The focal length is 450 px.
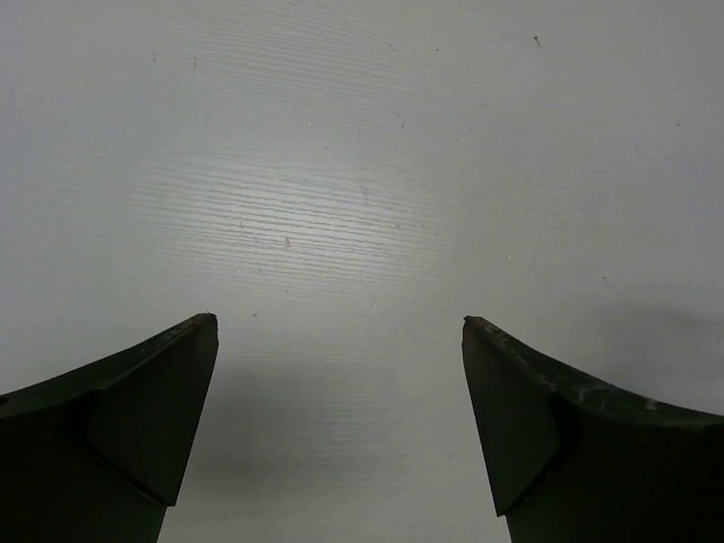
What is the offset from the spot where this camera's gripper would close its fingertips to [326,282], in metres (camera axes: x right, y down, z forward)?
(-0.013, -0.012, 0.153)

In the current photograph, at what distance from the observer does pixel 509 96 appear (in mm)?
342

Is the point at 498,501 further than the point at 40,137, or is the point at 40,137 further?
the point at 40,137

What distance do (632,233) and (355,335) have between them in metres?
0.249

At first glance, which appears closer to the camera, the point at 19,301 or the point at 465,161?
the point at 19,301

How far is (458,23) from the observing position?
335 millimetres

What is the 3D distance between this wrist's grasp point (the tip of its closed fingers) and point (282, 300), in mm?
151

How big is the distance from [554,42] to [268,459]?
0.383 m

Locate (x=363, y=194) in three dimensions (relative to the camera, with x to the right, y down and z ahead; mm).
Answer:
(7, -57, 311)

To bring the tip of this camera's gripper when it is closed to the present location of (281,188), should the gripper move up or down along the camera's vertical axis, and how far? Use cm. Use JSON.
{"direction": "up", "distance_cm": 7.5}

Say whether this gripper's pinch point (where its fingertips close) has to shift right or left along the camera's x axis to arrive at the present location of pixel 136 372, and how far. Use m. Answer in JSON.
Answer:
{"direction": "left", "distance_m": 0.042}

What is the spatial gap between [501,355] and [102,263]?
0.250m

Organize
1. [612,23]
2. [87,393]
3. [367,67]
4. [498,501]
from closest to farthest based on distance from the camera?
[87,393], [498,501], [367,67], [612,23]

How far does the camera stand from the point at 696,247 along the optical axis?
38.0 centimetres

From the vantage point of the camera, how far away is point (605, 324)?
13.95 inches

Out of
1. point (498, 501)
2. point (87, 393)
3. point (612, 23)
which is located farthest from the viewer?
point (612, 23)

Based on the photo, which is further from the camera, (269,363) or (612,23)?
(612,23)

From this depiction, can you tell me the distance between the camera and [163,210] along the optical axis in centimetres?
28.0

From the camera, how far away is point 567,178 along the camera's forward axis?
0.352 meters

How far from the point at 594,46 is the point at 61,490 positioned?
44.4 cm

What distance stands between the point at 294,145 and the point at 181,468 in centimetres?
22.9

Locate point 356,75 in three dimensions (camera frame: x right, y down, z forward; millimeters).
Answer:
(2, -142, 314)

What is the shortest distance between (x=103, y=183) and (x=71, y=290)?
68 millimetres

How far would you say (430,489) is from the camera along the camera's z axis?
1.028ft

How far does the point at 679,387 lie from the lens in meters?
0.369

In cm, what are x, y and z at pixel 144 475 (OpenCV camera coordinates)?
(-4.8, 4.6, 10.0)

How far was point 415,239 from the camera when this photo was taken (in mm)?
319
